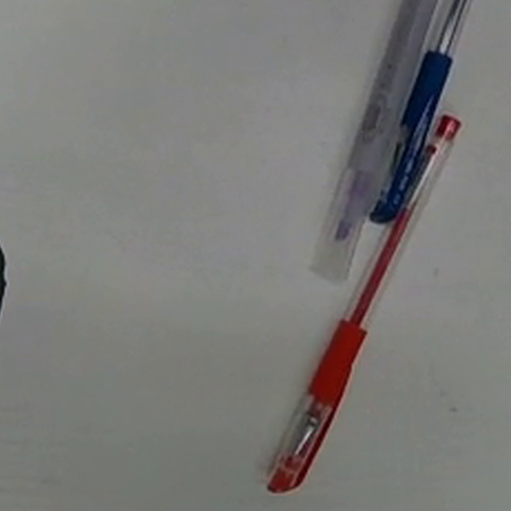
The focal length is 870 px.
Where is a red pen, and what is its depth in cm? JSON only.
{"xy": [306, 434], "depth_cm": 31.0}
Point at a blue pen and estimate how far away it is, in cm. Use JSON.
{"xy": [419, 118], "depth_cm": 31.2}
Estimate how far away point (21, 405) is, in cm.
28.4
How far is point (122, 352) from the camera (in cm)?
29.2
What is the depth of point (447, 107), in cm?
32.1
